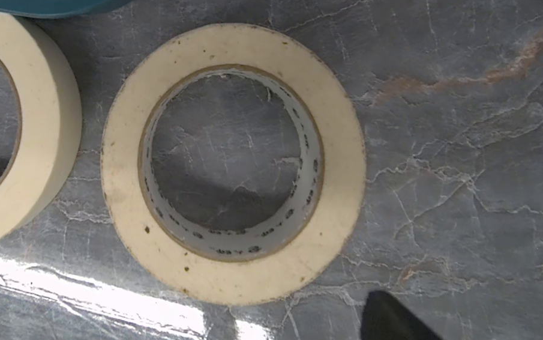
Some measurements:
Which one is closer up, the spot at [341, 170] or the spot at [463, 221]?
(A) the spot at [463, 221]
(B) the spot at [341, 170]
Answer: (B) the spot at [341, 170]
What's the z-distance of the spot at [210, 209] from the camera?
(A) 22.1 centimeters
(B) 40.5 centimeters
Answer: (A) 22.1 centimeters
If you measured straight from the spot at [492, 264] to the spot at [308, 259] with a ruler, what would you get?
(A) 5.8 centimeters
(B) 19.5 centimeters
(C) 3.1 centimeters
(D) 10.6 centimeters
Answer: (D) 10.6 centimeters
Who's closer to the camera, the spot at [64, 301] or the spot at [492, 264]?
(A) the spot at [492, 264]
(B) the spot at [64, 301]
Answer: (B) the spot at [64, 301]
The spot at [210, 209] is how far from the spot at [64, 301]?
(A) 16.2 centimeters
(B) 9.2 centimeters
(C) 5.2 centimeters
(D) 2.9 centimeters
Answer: (B) 9.2 centimeters
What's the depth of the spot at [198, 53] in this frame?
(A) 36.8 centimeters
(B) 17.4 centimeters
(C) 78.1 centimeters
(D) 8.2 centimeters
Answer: (B) 17.4 centimeters
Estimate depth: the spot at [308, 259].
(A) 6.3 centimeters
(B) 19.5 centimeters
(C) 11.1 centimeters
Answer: (B) 19.5 centimeters
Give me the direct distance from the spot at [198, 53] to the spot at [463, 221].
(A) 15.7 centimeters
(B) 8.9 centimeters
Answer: (A) 15.7 centimeters
